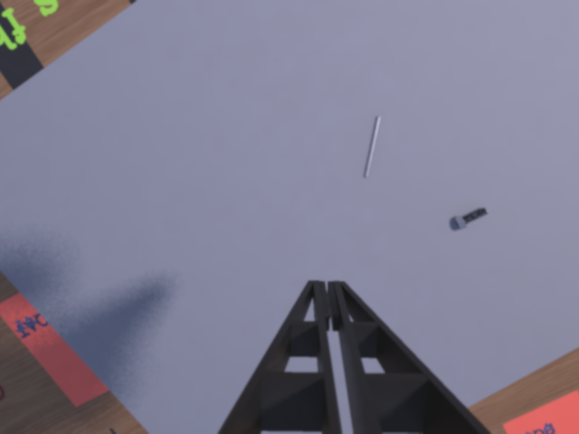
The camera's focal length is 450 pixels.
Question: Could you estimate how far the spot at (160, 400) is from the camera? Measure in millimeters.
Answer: approx. 364 millimeters

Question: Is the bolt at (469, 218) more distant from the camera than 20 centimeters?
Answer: yep

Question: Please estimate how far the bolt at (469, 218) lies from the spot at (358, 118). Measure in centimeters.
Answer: approx. 10.9 centimeters

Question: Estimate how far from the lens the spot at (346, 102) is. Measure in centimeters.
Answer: approx. 30.3 centimeters

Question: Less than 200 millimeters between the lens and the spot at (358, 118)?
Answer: nope

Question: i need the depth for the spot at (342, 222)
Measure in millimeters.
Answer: approx. 326 millimeters

